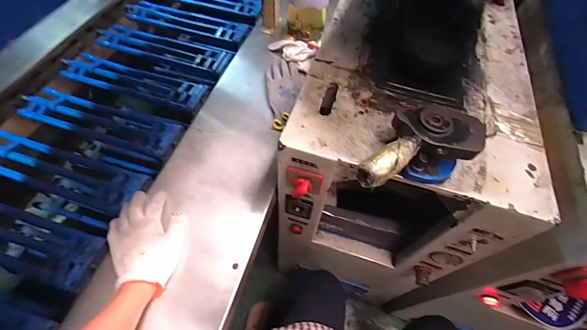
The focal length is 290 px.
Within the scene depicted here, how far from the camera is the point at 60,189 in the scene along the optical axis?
59.1cm

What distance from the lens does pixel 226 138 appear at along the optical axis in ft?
2.024

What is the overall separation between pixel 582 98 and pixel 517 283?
0.356m

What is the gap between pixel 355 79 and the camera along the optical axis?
0.521 m

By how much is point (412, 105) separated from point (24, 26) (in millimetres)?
502

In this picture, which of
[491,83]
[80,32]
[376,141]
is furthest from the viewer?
[80,32]

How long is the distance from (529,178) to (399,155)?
23.8 cm

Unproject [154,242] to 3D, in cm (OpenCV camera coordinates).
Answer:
(-22.1, 12.4, 46.1)

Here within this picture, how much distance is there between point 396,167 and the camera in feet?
1.119

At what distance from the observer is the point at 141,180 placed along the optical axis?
59.2 centimetres

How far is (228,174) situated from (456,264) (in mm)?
491

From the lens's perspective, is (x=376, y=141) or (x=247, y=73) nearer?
(x=376, y=141)

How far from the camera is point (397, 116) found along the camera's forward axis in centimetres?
39.1

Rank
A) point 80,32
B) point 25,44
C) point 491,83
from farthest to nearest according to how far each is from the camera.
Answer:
point 80,32, point 25,44, point 491,83

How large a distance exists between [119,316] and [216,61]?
2.083 ft

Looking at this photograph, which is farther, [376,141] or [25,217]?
[25,217]

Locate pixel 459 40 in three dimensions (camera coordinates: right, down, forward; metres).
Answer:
(0.332, -0.248, 0.577)

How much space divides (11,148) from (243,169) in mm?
500

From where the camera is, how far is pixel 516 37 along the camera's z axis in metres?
0.621

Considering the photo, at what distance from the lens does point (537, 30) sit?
728mm

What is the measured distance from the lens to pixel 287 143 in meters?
0.435

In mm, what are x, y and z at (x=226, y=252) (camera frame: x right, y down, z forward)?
(-116, 153, 504)

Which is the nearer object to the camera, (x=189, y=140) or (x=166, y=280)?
(x=166, y=280)
